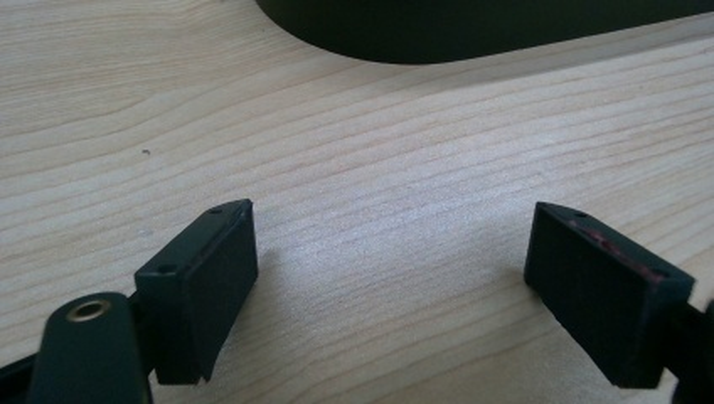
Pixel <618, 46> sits 156 millimeters from the camera.
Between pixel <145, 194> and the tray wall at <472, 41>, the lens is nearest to pixel <145, 194>.
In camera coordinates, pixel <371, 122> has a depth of 134 millimeters.
